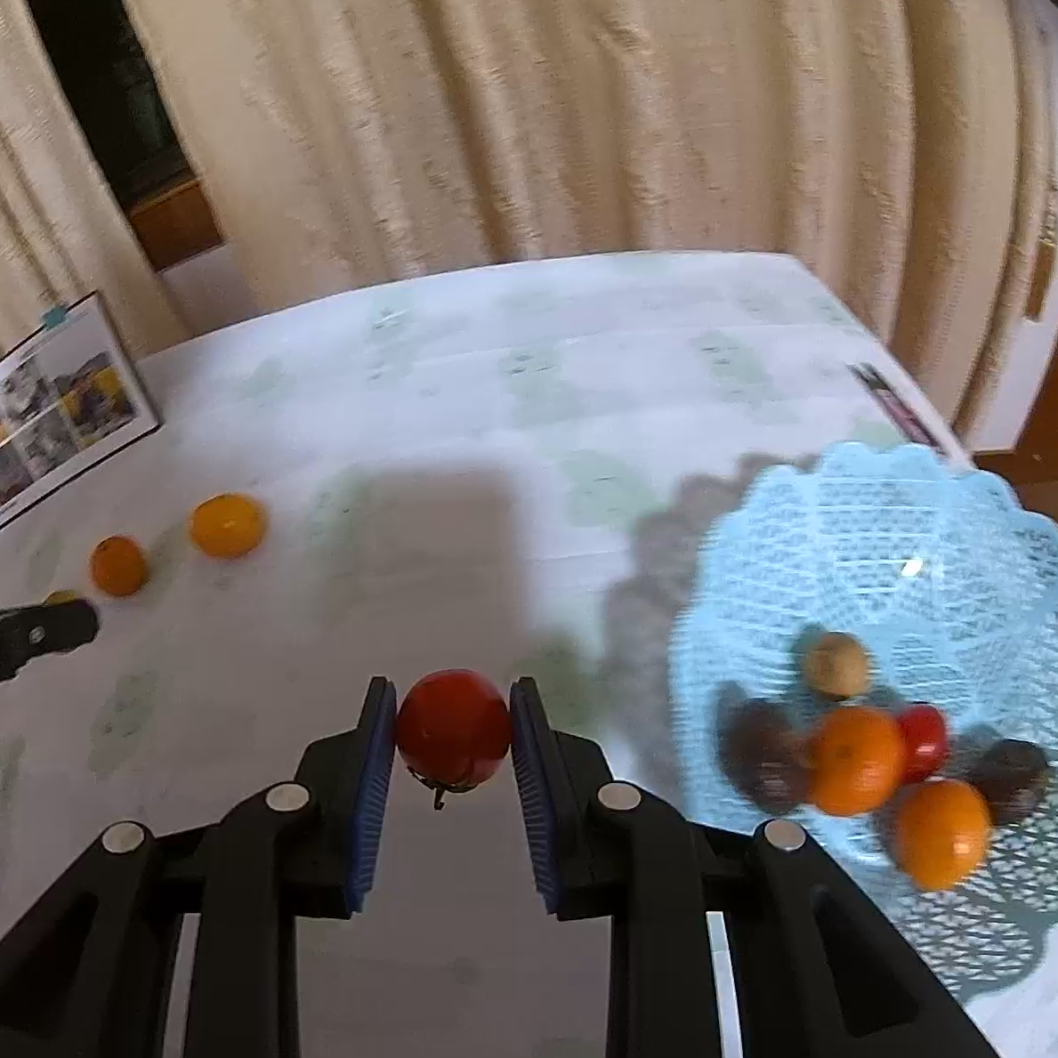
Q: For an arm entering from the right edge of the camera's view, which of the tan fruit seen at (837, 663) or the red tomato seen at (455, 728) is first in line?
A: the tan fruit
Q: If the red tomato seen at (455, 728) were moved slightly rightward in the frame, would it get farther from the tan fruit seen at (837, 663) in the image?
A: no
